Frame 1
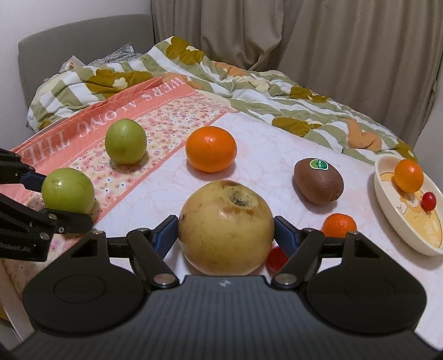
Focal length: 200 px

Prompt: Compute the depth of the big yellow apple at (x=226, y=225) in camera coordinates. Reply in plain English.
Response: The estimated depth of the big yellow apple at (x=226, y=225) from the camera is 107 mm.

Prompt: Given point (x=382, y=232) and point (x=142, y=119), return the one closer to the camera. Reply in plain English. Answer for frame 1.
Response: Of point (x=382, y=232) and point (x=142, y=119), the shallower in depth is point (x=382, y=232).

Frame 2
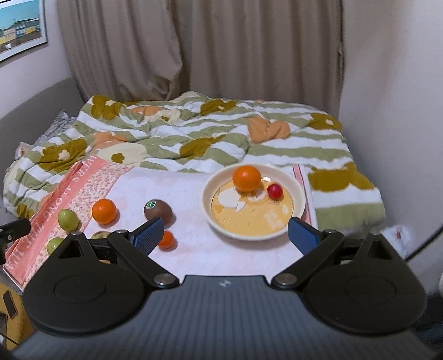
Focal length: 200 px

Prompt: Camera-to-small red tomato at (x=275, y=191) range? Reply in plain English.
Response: The camera is separated from the small red tomato at (x=275, y=191) by 397 mm.

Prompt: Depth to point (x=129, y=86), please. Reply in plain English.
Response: The camera sees point (x=129, y=86) at a depth of 1364 mm.

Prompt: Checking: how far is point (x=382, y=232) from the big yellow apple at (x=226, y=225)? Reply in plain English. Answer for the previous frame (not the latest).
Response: In the real scene, point (x=382, y=232) and the big yellow apple at (x=226, y=225) are separated by 210 mm, point to point.

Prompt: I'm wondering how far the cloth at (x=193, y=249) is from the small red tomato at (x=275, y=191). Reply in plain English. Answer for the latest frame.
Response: The straight-line distance between the small red tomato at (x=275, y=191) and the cloth at (x=193, y=249) is 189 mm.

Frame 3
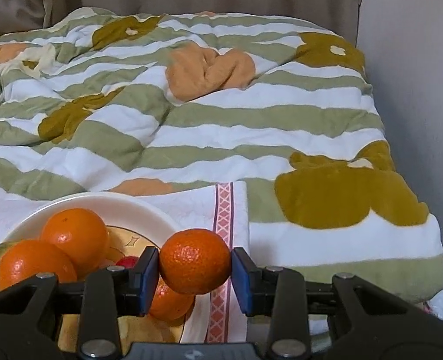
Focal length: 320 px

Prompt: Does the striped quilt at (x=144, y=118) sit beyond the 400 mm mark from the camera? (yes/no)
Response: yes

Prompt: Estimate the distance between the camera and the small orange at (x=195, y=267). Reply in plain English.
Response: Looking through the camera, the small orange at (x=195, y=267) is about 129 mm away.

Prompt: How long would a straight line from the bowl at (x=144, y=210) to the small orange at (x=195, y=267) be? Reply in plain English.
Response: As the crow flies, the bowl at (x=144, y=210) to the small orange at (x=195, y=267) is 142 mm.

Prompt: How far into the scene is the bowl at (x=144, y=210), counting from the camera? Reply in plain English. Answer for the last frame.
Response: The scene depth at the bowl at (x=144, y=210) is 261 mm.

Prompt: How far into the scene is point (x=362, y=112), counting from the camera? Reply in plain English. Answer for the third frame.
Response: Seen from the camera, point (x=362, y=112) lies at a depth of 636 mm.

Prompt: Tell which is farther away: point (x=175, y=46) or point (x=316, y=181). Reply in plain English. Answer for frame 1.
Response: Of point (x=175, y=46) and point (x=316, y=181), the more distant from the viewpoint is point (x=175, y=46).

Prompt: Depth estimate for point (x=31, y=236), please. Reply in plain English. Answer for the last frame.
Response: The range from the camera to point (x=31, y=236) is 254 mm.

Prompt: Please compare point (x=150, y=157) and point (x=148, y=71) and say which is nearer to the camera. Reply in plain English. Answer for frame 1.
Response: Of point (x=148, y=71) and point (x=150, y=157), the one nearer the lens is point (x=150, y=157).

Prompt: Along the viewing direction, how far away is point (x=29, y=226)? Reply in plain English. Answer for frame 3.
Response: The camera sees point (x=29, y=226) at a depth of 252 mm.

